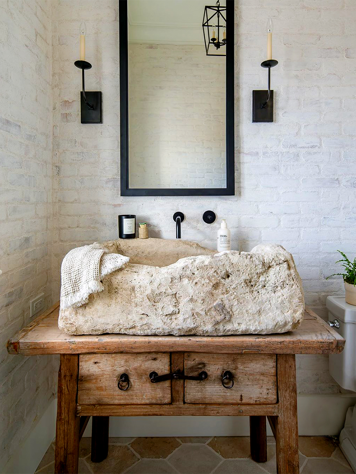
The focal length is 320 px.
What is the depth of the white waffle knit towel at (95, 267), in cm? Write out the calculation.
Opposite edges: (114, 253), (62, 309)
Actual size ≈ 25.4 cm
Apparent size = √((114 − 62)² + (309 − 253)²) = 76 px
Distance = focal length × actual size / apparent size = 320 × 25.4 / 76 = 106.9 cm
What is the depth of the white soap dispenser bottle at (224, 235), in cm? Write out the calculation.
Opposite edges: (224, 219), (224, 251)
Actual size ≈ 15.3 cm
Apparent size = 251 − 219 = 32 px
Distance = focal length × actual size / apparent size = 320 × 15.3 / 32 = 153.0 cm
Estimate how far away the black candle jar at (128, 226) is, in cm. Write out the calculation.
Opposite edges: (127, 214), (127, 238)
Actual size ≈ 11.8 cm
Apparent size = 238 − 214 = 24 px
Distance = focal length × actual size / apparent size = 320 × 11.8 / 24 = 157.3 cm
